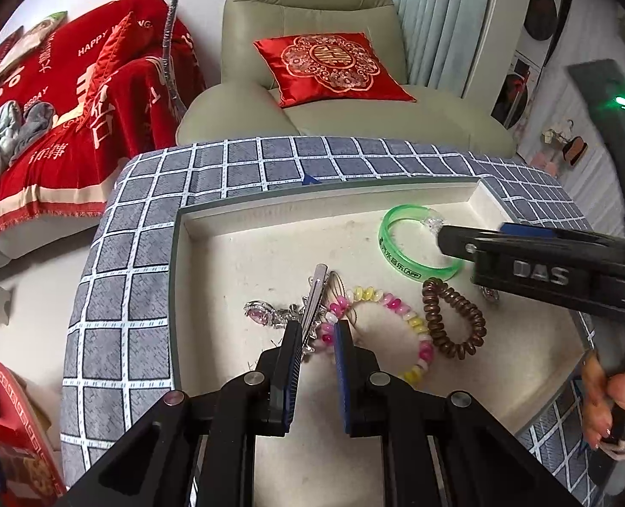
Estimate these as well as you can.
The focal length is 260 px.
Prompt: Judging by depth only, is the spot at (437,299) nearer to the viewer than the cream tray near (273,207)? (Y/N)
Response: Y

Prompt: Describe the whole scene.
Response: A shallow tray holding bracelets and other small accessories sits on a table with a checked cloth, with black gripper jaws reaching in from the bottom and another black device at the right. Behind the table are an armchair with a decorated cushion and a seat draped in a patterned throw. A person's fingers are partly visible at the right edge.

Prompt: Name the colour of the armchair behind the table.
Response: Pale olive green

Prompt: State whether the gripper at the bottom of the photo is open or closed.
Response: Open

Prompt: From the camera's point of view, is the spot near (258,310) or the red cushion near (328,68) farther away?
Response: That would be the red cushion.

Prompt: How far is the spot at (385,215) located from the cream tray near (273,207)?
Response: I'd say 8.9cm.

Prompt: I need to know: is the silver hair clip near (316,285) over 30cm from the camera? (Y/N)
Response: N

